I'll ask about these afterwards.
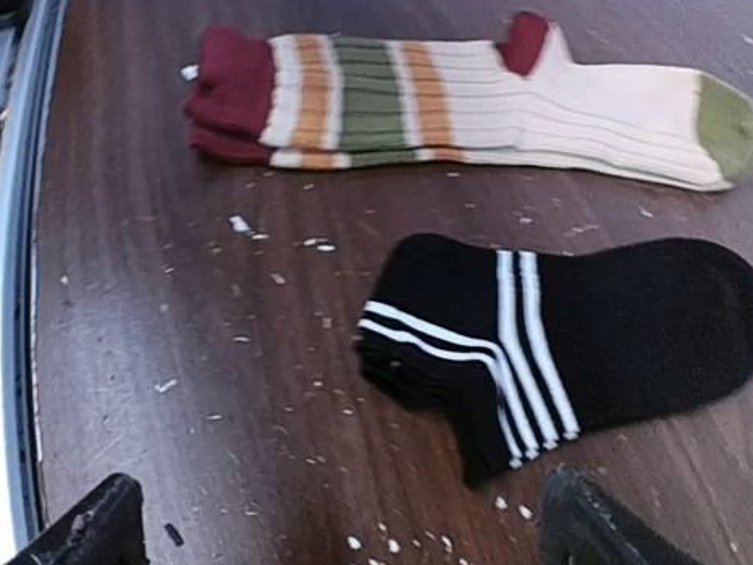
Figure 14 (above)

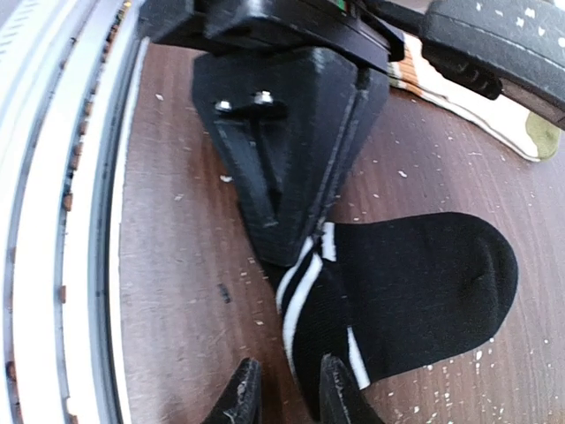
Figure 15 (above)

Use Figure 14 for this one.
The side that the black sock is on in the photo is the right.
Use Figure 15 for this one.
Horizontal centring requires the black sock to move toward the left.
